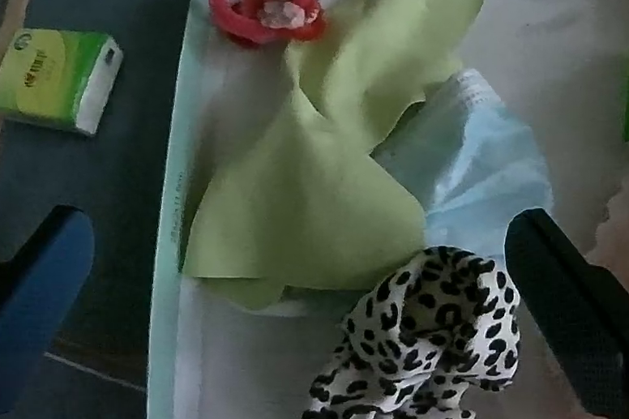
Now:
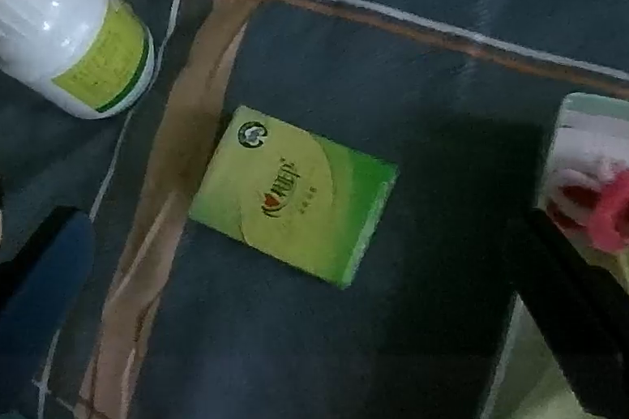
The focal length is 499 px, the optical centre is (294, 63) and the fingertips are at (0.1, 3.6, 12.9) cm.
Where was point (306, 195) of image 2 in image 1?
[50, 67]
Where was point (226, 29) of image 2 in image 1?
out of view
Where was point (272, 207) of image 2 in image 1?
[31, 80]
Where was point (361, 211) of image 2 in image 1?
[84, 68]
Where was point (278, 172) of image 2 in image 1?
[34, 58]
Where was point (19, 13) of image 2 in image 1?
out of view
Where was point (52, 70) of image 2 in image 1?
out of view
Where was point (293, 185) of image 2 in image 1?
[42, 63]
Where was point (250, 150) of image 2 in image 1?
[20, 51]
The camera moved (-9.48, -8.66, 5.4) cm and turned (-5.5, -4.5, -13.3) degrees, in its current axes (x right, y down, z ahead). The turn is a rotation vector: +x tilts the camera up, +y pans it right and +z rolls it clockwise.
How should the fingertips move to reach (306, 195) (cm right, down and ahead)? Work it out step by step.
Same point in image 1: (50, 67)
Lens distortion: large, but it has little effect on this depth
Corrected for the turn = (50, 67) rotated by (5.5, 4.5, 13.3) degrees = (105, -30)
Disparity in y = -30 − 195 = -225 px
Pixels from centre = -30 − 63 = -93 px
Depth = (focal length × move down − pixels from centre × move ahead) / disparity = (499 × (-8.66) − (-93) × 5.4) / (-225) = (-4321.34 − (-502.2)) / (-225) = -3819.14 / (-225) = 17.0 cm
Right of the camera = (x − centre x) × depth / focal length = (306 − 294) × 17.0 / 499 = 0.4 cm
Down from the camera = (y − centre y) × depth / focal length = (195 − 63) × 17.0 / 499 = 4.5 cm
Offset = (right, down, depth) − fingertips = (0.4, 4.5, 17.0) − (0.1, 3.6, 12.9) = (0.3, 0.9, 4.1) cm
Between the fingers? no
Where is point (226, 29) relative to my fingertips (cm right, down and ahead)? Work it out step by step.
Same point in image 1: out of view, so can't triangulate
Depth ≈ 21.7 cm
Right of the camera = (x − centre x) × depth / focal length = (226 − 294) × 21.7 / 499 = -3.0 cm
Down from the camera = (y − centre y) × depth / focal length = (29 − 63) × 21.7 / 499 = -1.5 cm
Offset = (right, down, depth) − fingertips = (-3.0, -1.5, 21.7) − (0.1, 3.6, 12.9) = (-3.1, -5.1, 8.8) cm
Between the fingers? no
